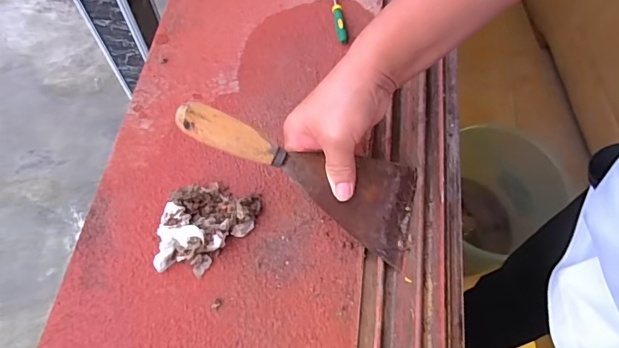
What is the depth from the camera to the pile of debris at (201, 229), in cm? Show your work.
Edges: (157, 228), (254, 227)
Real span across the line of sight: about 8.5 cm
Apparent span = sqrt((254 - 157)^2 + (228 - 227)^2) = 97 px
Focal length: about 440 px
Distance from the camera = focal length * real span / apparent span = 440 * 8.5 / 97 = 38.6 cm
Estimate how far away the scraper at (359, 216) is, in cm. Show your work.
Edges: (178, 106), (403, 251)
Real span across the line of sight: about 21.8 cm
Apparent span = sqrt((403 - 178)^2 + (251 - 106)^2) = 268 px
Distance from the camera = focal length * real span / apparent span = 440 * 21.8 / 268 = 35.8 cm
